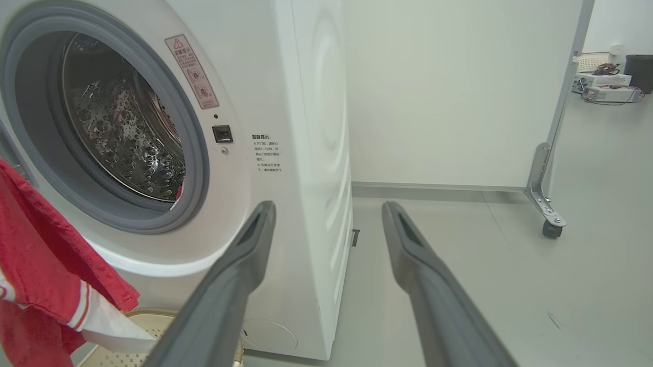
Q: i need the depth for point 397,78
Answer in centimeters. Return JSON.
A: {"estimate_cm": 82.7}
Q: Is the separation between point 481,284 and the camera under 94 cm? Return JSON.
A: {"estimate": true}
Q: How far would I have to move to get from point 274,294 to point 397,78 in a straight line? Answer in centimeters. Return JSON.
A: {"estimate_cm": 69.7}
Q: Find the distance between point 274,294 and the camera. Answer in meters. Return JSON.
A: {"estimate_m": 0.410}
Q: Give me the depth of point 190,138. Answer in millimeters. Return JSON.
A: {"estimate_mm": 325}
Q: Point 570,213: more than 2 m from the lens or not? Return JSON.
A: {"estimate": false}
